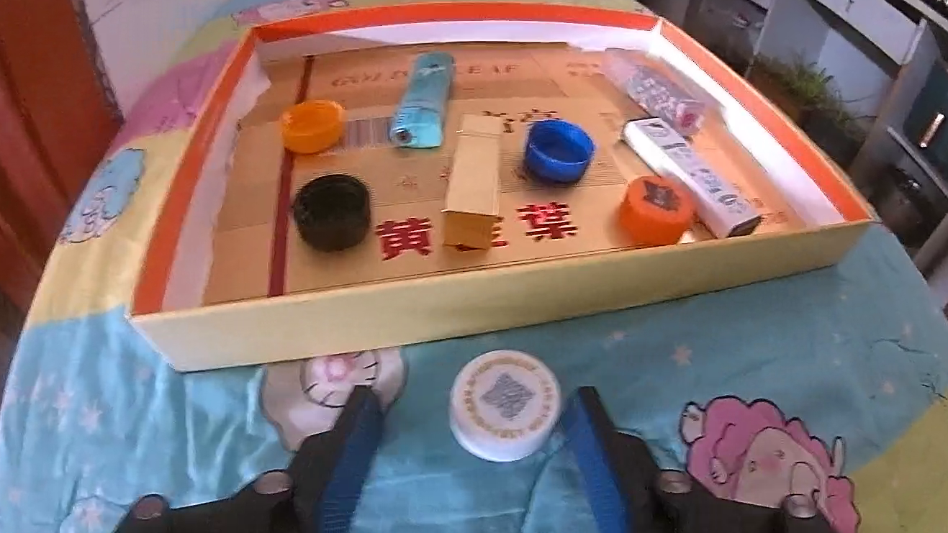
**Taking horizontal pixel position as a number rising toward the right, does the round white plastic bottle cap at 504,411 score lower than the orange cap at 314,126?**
no

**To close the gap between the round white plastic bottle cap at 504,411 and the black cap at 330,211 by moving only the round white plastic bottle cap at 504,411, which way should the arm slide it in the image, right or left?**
left

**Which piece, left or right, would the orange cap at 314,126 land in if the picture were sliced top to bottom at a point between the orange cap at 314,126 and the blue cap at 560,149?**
left

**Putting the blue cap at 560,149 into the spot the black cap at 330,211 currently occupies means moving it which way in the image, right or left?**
left

